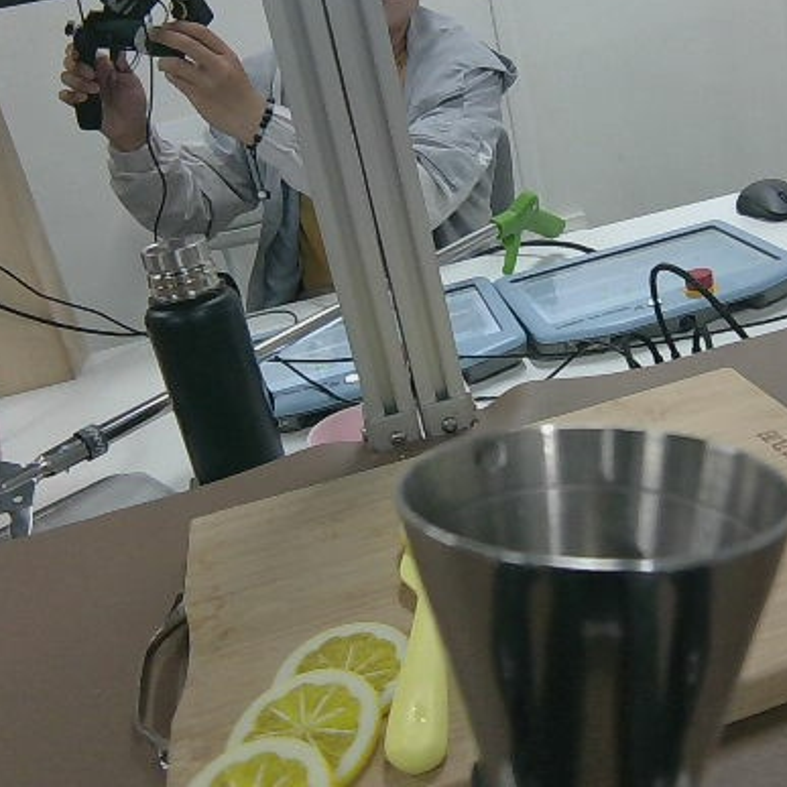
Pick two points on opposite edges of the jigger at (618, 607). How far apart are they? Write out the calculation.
Real size ≈ 4.9 cm
Opposite edges: (434, 607), (761, 607)
Size in pixels = 761 - 434 = 327 px
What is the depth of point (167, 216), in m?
1.355
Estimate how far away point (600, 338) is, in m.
0.910
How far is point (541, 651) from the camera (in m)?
0.129
